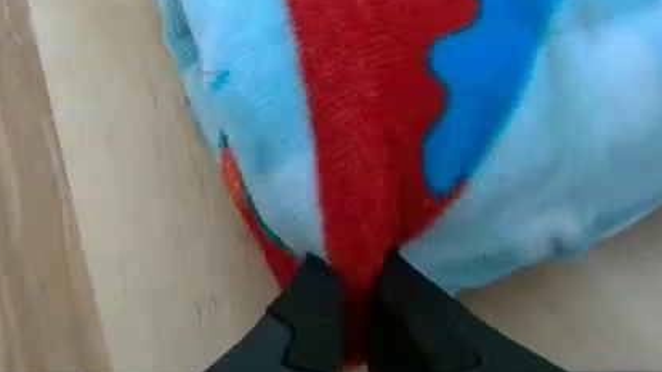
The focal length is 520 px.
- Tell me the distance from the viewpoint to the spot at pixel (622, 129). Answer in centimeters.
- 13 cm
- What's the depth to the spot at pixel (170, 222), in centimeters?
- 17 cm
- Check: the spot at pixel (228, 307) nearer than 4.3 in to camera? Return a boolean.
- False
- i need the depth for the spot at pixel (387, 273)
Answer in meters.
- 0.09 m
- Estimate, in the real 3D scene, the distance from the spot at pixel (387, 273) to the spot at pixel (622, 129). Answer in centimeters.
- 8 cm
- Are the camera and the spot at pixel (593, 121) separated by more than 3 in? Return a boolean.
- True
